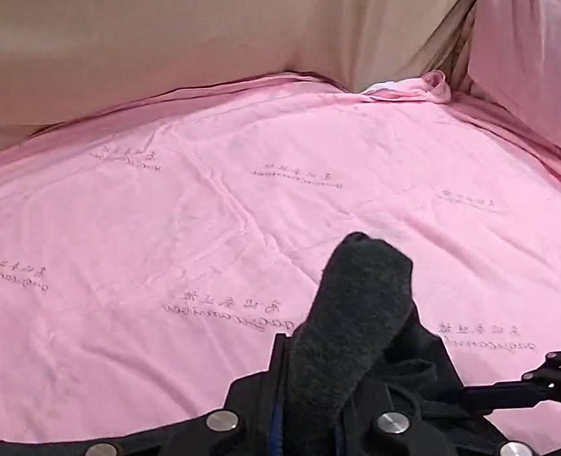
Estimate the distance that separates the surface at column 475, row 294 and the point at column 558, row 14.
478 millimetres
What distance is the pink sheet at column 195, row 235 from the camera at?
396 millimetres
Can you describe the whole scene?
A wrinkled pink cloth with rows of faint printed writing is spread over what looks like a bed, with a beige surface behind it and more pink fabric at the upper right. In front, a dark grey piece of fabric sticks up near black gripper parts with round metal fasteners.
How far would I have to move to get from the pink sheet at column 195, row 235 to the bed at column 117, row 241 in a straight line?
82 millimetres
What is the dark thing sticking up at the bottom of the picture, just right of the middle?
It is a piece of dark grey fabric, possibly a folded sock or garment.
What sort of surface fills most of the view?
A pink cloth with printed lettering
